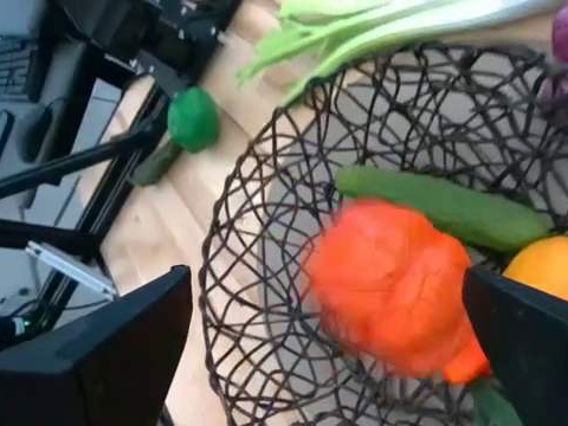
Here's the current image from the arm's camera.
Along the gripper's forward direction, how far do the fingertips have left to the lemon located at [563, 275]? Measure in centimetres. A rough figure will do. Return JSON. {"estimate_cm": 9}
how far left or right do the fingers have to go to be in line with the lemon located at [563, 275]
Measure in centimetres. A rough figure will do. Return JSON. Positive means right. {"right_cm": 14}
